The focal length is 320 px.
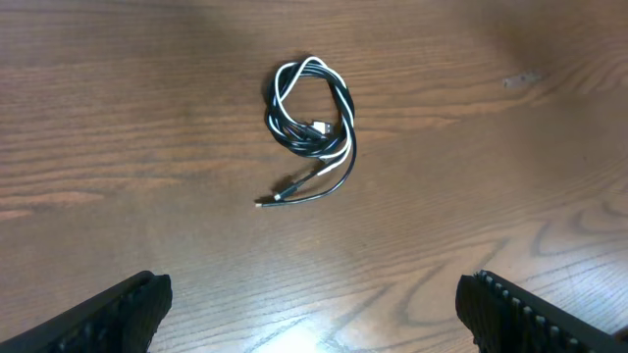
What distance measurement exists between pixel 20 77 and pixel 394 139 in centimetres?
41.0

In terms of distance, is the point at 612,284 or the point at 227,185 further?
the point at 612,284

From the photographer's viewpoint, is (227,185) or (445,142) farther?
(445,142)

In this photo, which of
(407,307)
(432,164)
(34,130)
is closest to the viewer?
(34,130)

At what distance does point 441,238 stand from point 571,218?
0.242 metres

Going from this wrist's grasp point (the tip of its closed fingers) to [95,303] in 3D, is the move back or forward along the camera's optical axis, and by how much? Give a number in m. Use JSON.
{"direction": "back", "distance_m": 0.025}

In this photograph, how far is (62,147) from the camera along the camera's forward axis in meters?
0.312

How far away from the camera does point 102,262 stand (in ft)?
1.018

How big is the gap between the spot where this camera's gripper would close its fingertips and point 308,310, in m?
0.291

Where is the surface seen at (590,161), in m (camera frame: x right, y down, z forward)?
(0.446, -0.026, 0.515)

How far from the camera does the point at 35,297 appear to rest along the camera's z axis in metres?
0.292

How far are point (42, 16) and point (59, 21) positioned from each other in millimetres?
14

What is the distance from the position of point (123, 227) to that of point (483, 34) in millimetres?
547

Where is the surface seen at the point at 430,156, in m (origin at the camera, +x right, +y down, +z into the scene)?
(0.153, -0.028, 0.430)

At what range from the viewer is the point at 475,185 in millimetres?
446

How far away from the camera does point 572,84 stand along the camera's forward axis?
1.712ft

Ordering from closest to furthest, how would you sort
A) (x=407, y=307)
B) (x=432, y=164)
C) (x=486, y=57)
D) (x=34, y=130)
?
(x=34, y=130)
(x=407, y=307)
(x=432, y=164)
(x=486, y=57)

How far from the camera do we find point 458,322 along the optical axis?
1.359 feet

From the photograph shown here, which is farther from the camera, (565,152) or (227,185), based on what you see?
(565,152)

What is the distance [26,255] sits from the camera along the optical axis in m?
0.294

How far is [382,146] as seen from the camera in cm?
41.1

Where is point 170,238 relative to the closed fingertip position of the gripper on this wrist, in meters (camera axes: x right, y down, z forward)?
(-0.151, 0.031, 0.234)

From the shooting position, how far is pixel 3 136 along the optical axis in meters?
0.299

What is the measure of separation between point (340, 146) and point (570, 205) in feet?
1.283

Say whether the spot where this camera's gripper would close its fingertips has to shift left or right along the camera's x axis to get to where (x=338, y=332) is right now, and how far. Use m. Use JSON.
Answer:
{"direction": "right", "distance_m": 0.026}

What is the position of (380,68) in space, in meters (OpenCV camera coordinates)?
(0.084, -0.145, 0.423)

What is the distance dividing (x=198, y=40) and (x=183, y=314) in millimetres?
299
